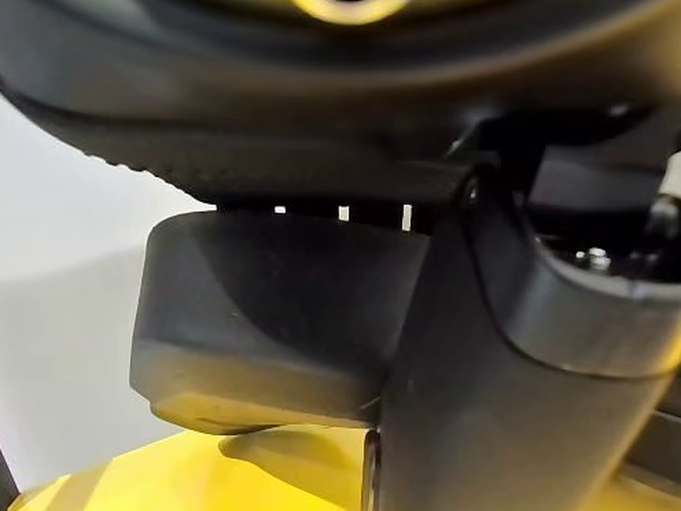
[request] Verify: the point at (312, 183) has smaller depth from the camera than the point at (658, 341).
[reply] No
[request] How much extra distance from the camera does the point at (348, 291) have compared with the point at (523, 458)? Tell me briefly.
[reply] 21 mm farther.
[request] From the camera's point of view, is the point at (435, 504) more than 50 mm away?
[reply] Yes
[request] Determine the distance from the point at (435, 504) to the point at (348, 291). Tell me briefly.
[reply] Approximately 45 mm.
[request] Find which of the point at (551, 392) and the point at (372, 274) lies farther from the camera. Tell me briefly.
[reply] The point at (372, 274), I'd say.
